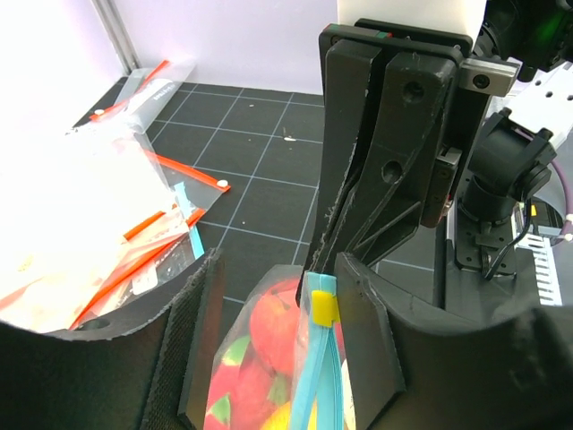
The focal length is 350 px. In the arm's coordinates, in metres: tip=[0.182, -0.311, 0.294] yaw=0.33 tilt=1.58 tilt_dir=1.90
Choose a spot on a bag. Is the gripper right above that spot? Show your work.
Bag: at (245, 393)
Spot straight below the gripper: (311, 407)
Error right in the picture ~ -0.049 m
Error up in the picture ~ -0.008 m, after correcting for the viewing angle (in raw pixels, the point is above the landing spot)
Picture right, in the arm's axes = (cos(yaw), sin(yaw)) = (cos(0.33), sin(0.33)) = (0.946, 0.324)
Picture up, in the arm's axes = (-sin(yaw), cos(yaw)) = (-0.324, 0.946)
Move = error right * picture right + error up * picture up = -0.049 * (0.946, 0.324) + (-0.008) * (-0.324, 0.946) = (-0.044, -0.023) m
Goal = tip + move = (0.182, -0.311) + (-0.044, -0.023) = (0.138, -0.334) m
Length of the move = sqrt((-0.044)**2 + (-0.023)**2) = 0.050 m
Lined up (within 0.02 m)? 0.050 >= 0.02, so no
